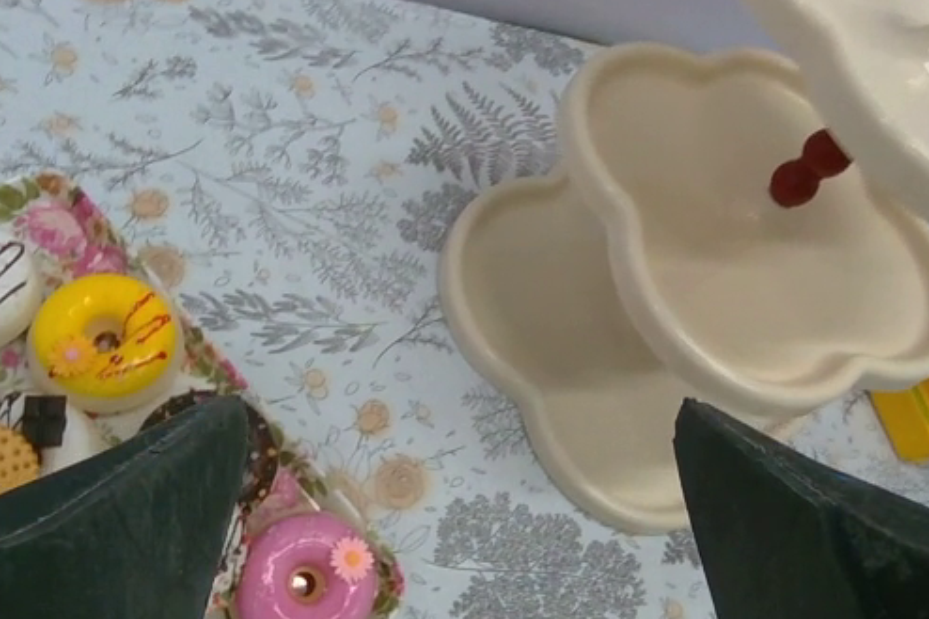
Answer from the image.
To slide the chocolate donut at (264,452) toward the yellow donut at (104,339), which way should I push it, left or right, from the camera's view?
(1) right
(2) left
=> 2
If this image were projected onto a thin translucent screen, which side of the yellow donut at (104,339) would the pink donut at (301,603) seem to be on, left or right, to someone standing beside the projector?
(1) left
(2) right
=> 2
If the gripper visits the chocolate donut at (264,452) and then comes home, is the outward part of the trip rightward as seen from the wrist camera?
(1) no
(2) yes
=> 1
